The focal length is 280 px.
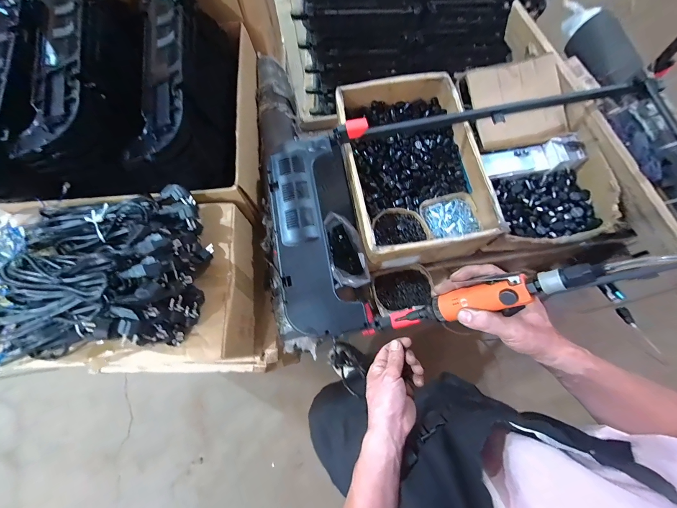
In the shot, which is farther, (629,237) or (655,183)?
(629,237)

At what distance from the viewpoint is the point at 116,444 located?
4.354 ft

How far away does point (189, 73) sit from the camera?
24.62 inches

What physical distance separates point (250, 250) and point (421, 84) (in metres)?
0.740

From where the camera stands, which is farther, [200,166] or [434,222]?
[434,222]

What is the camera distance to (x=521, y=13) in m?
0.946

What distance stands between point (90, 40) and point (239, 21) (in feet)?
1.241

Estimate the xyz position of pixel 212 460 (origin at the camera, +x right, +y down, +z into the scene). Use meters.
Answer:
(-0.598, 0.979, 1.350)

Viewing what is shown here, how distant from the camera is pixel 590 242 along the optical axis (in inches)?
34.68

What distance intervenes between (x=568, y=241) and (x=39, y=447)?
7.471 ft

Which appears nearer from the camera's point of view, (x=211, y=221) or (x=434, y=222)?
(x=211, y=221)

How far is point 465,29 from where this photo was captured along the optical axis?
1.536 m

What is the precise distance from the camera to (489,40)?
5.643ft

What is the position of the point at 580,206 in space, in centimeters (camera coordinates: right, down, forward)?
(68.5, -13.6, 80.6)

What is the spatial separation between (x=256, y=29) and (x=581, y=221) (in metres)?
1.089

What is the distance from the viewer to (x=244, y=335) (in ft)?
2.165

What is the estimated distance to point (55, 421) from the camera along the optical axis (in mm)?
1315

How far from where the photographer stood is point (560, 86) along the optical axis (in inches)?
34.67

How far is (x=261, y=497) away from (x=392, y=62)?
2.482m

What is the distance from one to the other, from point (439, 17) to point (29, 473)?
3024mm

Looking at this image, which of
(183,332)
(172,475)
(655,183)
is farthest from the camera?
(172,475)

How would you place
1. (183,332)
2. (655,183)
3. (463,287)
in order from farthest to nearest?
(655,183)
(183,332)
(463,287)

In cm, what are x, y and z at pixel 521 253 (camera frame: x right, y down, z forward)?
(51.3, -0.1, 80.0)
